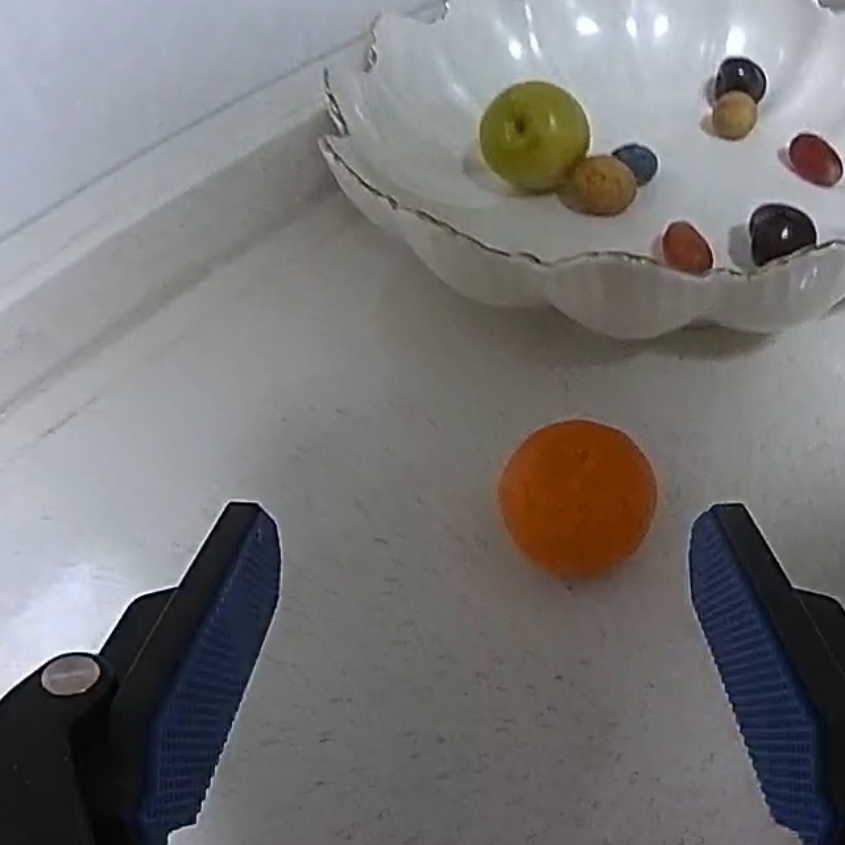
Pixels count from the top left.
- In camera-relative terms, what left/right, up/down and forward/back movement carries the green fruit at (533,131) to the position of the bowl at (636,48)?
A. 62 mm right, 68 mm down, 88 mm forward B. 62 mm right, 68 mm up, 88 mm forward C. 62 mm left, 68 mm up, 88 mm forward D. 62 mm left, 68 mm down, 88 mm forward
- B
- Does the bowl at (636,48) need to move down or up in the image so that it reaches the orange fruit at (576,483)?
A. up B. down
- B
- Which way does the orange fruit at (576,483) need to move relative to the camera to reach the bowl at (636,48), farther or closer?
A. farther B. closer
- A
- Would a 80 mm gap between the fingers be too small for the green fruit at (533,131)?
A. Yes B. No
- B
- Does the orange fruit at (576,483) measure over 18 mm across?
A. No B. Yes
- B
